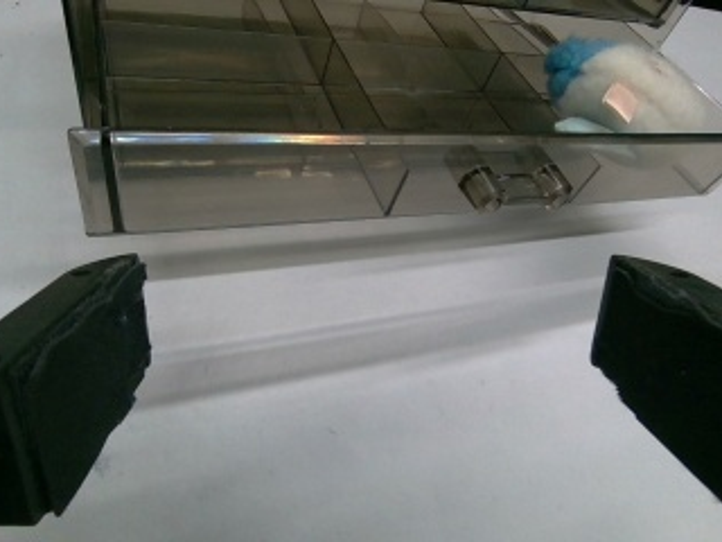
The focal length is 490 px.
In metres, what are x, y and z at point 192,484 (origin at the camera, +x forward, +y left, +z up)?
(0.117, 0.041, -0.052)

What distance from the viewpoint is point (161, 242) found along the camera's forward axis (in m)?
0.162

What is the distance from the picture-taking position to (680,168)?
180mm

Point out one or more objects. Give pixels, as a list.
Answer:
- clear handle (513, 188)

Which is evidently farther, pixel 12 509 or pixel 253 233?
pixel 253 233

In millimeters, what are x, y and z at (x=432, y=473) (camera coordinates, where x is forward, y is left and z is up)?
(135, -19, -55)

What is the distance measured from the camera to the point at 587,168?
0.525 feet

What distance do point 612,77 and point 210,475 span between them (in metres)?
0.173

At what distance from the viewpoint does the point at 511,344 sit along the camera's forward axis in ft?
0.563

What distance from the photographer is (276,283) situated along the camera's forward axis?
163 millimetres

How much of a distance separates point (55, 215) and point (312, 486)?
12.1cm

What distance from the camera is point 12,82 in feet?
0.646

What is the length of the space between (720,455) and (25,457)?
0.311 ft

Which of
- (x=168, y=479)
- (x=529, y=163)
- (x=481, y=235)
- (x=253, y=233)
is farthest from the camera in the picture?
(x=481, y=235)

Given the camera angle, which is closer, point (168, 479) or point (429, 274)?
point (168, 479)

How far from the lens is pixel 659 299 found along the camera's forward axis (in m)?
0.082

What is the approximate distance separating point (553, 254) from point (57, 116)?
0.212m

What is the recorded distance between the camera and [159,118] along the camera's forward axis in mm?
186
